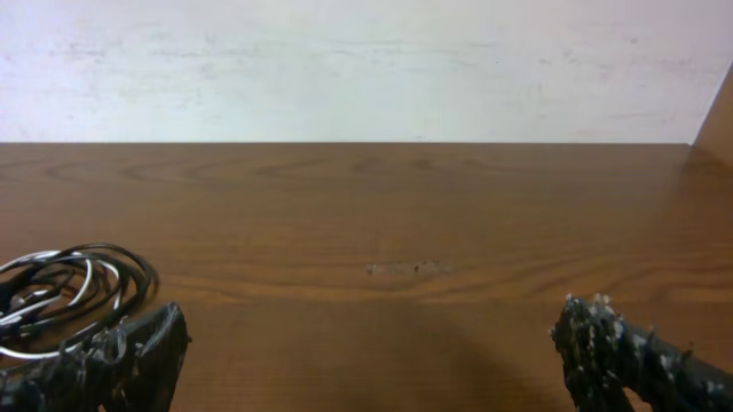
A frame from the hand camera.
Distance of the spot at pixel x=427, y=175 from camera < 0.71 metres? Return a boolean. True
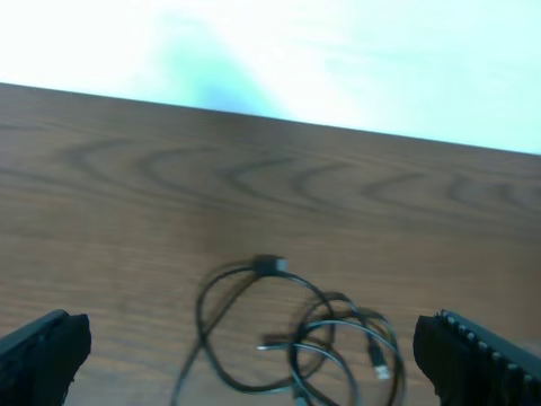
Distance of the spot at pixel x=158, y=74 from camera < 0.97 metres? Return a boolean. True
